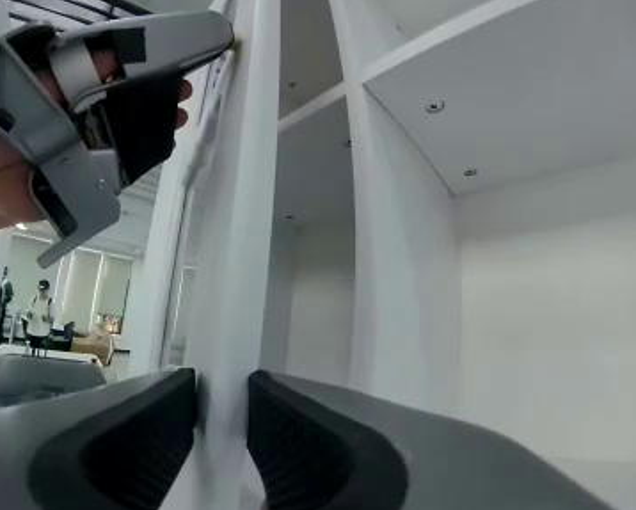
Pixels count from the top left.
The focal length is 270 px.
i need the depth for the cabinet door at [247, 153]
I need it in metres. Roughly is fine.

roughly 0.11 metres

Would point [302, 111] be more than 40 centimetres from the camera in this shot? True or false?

false

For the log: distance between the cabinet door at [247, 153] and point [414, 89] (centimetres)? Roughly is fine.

roughly 15 centimetres

